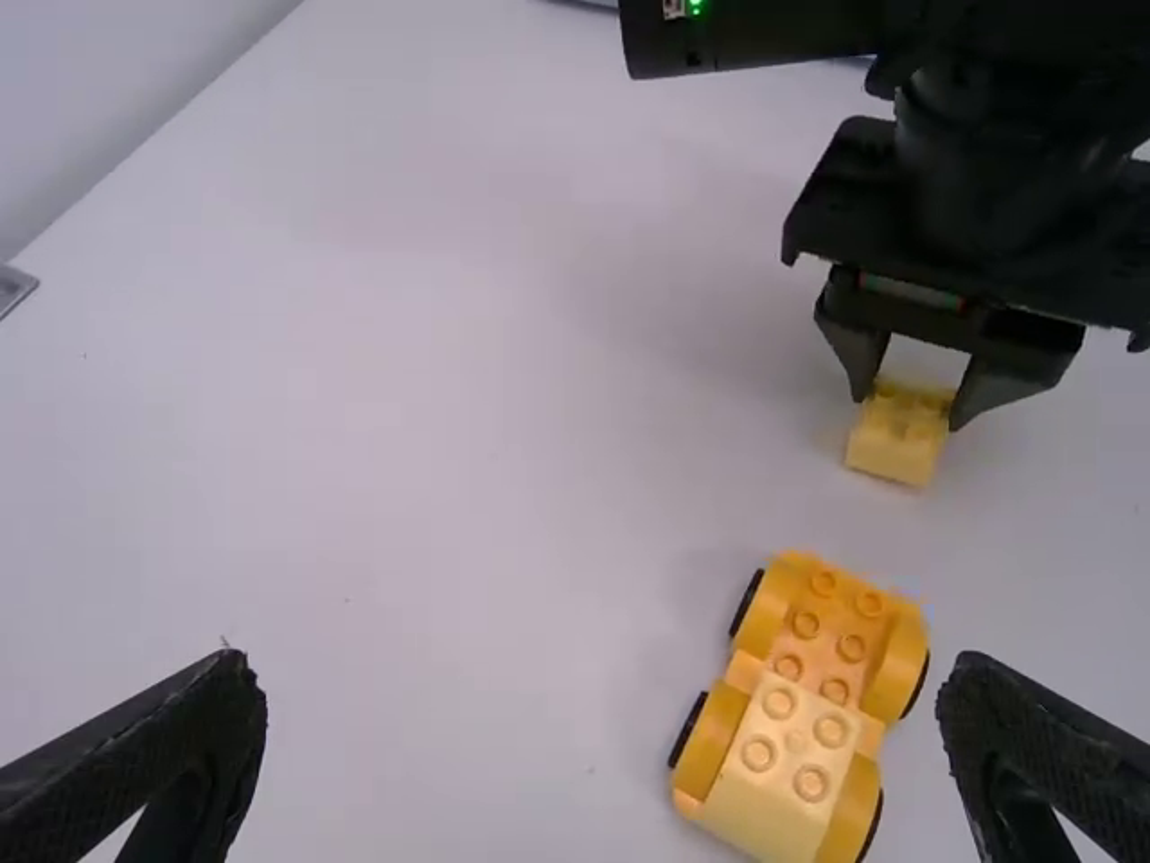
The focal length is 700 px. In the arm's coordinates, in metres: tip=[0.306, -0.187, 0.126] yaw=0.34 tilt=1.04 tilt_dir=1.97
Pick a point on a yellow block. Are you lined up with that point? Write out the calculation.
Yellow block: pixel (895, 446)
Going straight down, the gripper lands at: (650, 810)
Error right in the image ≈ 0.102 m
Error up in the image ≈ 0.120 m
Image right, in the arm's axes = (cos(yaw), sin(yaw)) = (cos(0.34), sin(0.34)) = (0.943, 0.333)
Image up, in the arm's axes = (-sin(yaw), cos(yaw)) = (-0.333, 0.943)
Move = error right · image right + error up · image up = 0.102 · (0.943, 0.333) + 0.120 · (-0.333, 0.943) = (0.056, 0.147) m
Target = tip + move = (0.306, -0.187) + (0.056, 0.147) = (0.362, -0.040) m
Distance to move = √(0.056² + 0.147²) = 0.157 m
Lined up (within 0.02 m)? 0.157 ≥ 0.02, so no
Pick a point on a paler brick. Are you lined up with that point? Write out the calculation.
Paler brick: pixel (775, 768)
Going straight down, the gripper lands at: (650, 810)
Error right in the image ≈ 0.038 m
Error up in the image ≈ 0.007 m
Image right, in the arm's axes = (cos(yaw), sin(yaw)) = (cos(0.34), sin(0.34)) = (0.943, 0.333)
Image up, in the arm's axes = (-sin(yaw), cos(yaw)) = (-0.333, 0.943)
Move = error right · image right + error up · image up = 0.038 · (0.943, 0.333) + 0.007 · (-0.333, 0.943) = (0.034, 0.019) m
Target = tip + move = (0.306, -0.187) + (0.034, 0.019) = (0.340, -0.168) m
Distance to move = √(0.034² + 0.019²) = 0.039 m
Lined up (within 0.02 m)? 0.039 ≥ 0.02, so no
